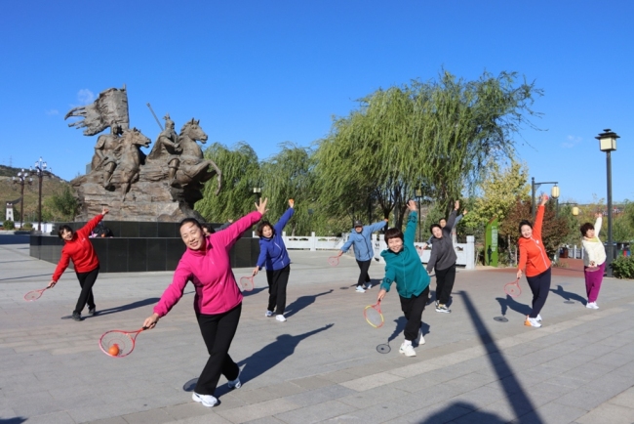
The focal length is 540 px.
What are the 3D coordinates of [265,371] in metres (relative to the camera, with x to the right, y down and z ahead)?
(-0.52, 1.63, 5.54)

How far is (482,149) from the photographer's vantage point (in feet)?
69.6

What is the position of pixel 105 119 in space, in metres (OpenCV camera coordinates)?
(-7.39, -3.23, 19.00)

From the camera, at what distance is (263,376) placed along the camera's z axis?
17.6 feet

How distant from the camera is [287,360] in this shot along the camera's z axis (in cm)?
598

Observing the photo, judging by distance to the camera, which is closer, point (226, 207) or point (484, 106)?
point (484, 106)

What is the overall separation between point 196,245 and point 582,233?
28.0 ft

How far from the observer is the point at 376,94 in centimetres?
2386

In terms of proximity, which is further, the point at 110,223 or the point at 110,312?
the point at 110,223

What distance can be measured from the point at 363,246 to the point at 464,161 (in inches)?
399

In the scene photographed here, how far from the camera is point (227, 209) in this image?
38.0 meters

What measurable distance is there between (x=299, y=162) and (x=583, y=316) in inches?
1111

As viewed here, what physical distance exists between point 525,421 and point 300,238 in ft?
97.5

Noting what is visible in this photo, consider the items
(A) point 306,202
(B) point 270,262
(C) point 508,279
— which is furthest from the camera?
(A) point 306,202

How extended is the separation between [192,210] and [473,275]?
30.8ft

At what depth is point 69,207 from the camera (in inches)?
2490

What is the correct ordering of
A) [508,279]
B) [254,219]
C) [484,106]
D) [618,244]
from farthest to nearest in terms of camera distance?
[618,244]
[484,106]
[508,279]
[254,219]

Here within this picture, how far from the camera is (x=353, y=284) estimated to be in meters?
14.1

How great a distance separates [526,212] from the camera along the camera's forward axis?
2262 cm

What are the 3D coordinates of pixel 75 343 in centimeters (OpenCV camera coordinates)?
(-300, 163, 675)

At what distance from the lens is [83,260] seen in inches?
332

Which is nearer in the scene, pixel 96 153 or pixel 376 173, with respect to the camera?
pixel 96 153

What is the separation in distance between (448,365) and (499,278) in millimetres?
10804
